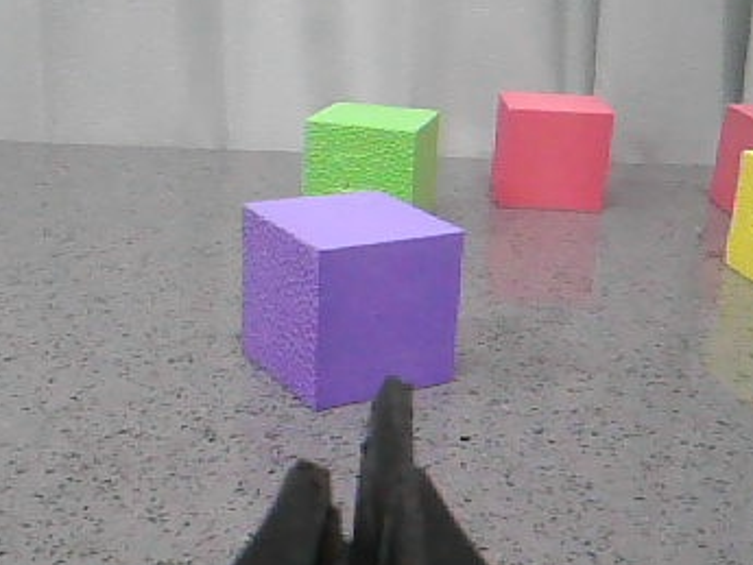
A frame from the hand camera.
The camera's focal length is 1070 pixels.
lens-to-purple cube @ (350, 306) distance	363 mm
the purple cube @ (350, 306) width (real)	82 mm
